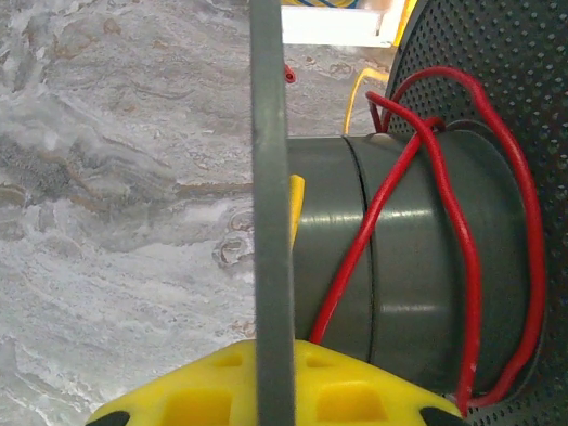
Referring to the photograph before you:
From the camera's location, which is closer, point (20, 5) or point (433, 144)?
point (433, 144)

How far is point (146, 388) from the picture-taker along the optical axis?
70 mm

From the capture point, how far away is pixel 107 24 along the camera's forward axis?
1.145 ft

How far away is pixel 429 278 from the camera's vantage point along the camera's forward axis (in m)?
0.11

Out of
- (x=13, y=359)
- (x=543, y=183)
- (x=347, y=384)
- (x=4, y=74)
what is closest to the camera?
(x=347, y=384)

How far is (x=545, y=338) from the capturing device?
108 mm

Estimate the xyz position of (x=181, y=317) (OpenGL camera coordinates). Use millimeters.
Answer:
(-79, -80, -326)

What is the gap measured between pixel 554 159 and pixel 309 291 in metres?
0.07

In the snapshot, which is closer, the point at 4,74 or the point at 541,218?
the point at 541,218

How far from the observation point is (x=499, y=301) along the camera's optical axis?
0.11 meters

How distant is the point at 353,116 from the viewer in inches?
14.88

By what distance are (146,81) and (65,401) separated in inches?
10.03

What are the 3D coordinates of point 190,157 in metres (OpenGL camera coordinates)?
(-0.077, 0.045, -0.345)

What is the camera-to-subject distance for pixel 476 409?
5.20 inches

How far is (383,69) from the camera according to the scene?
391mm

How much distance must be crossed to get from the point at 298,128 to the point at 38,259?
0.23 m

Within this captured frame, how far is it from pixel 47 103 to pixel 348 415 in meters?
0.35

